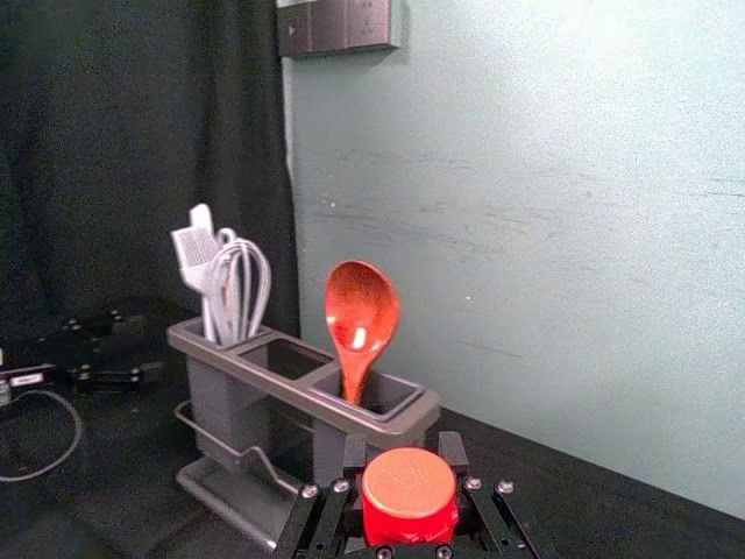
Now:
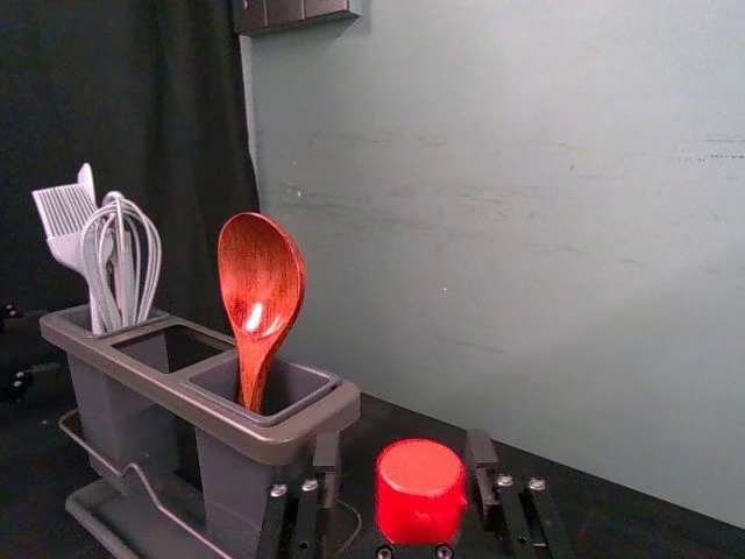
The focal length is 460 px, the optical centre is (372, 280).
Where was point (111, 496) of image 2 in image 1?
[212, 471]
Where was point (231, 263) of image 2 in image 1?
[336, 297]
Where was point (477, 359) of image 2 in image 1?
[495, 362]
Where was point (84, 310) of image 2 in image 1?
[199, 322]
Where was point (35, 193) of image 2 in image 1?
[175, 233]
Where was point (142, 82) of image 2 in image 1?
[195, 101]
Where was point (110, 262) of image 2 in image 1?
[224, 286]
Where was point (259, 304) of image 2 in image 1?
[360, 329]
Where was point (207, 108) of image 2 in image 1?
[251, 124]
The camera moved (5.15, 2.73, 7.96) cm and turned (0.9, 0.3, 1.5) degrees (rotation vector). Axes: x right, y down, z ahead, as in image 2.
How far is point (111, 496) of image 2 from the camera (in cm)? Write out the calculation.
Same point in image 1: (212, 471)
Lens distortion: small
With the camera's turn undone = (212, 471) rotated by (-0.9, -0.3, -1.5) degrees = (213, 484)
Disparity in x = 213 - 111 = 102 px
Pixels from centre = 213 - 372 = -159 px
Depth = (focal length * move right - pixels from centre * move ahead) / disparity = (460 * 5.15 - (-159) * 7.96) / 102 = (2369 - (-1265.64)) / 102 = 3634.64 / 102 = 35.6 cm
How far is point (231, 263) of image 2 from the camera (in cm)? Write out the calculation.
Same point in image 1: (336, 297)
Lens distortion: small
With the camera's turn undone = (336, 297) rotated by (-0.9, -0.3, -1.5) degrees = (334, 305)
Disparity in x = 334 - 231 = 103 px
Pixels from centre = 334 - 372 = -38 px
Depth = (focal length * move right - pixels from centre * move ahead) / disparity = (460 * 5.15 - (-38) * 7.96) / 103 = (2369 - (-302.48)) / 103 = 2671.48 / 103 = 25.9 cm
